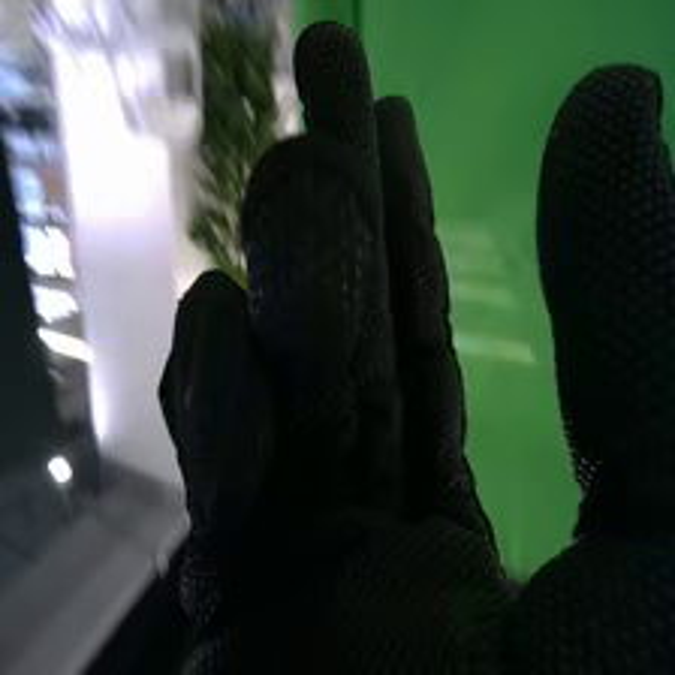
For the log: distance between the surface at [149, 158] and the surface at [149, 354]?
Around 2.9 ft.
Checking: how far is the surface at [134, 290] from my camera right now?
Looks like 9.0 ft.
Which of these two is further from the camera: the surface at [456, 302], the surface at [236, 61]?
The more distant is the surface at [236, 61].
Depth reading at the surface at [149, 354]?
9.1 ft from the camera.
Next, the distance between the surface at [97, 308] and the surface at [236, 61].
Straight line: 5.4 ft.
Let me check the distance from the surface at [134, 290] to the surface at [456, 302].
roughly 8.5 ft
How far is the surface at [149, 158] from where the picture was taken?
Roughly 8.3 ft.
